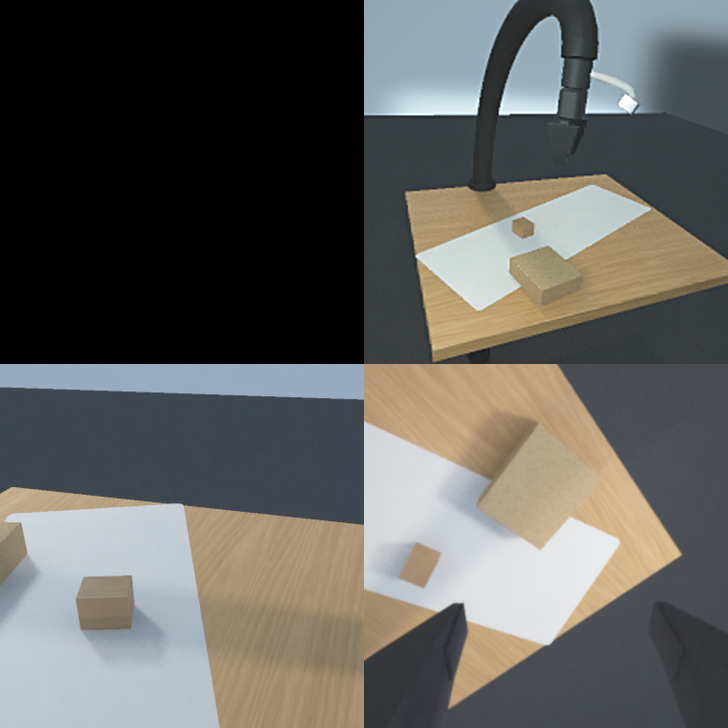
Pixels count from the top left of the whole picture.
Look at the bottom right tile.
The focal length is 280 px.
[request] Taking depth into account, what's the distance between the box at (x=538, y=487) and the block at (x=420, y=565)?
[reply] approx. 0.191 meters
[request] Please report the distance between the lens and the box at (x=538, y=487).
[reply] approx. 0.343 meters
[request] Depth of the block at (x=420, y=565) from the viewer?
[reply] approx. 0.378 meters
